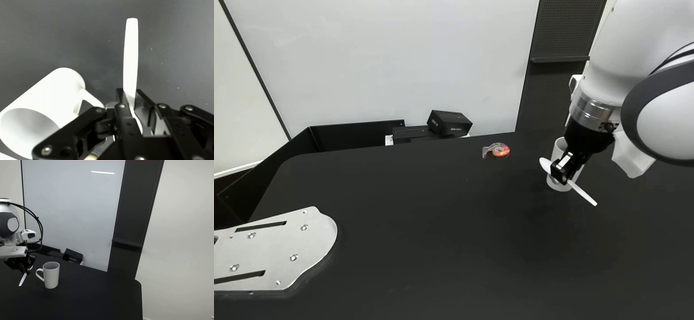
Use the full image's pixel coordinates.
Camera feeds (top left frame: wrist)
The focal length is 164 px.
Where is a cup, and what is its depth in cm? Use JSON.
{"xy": [54, 93], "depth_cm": 19.7}
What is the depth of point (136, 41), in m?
0.152
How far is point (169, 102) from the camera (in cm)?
29.3
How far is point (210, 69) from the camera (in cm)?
25.6
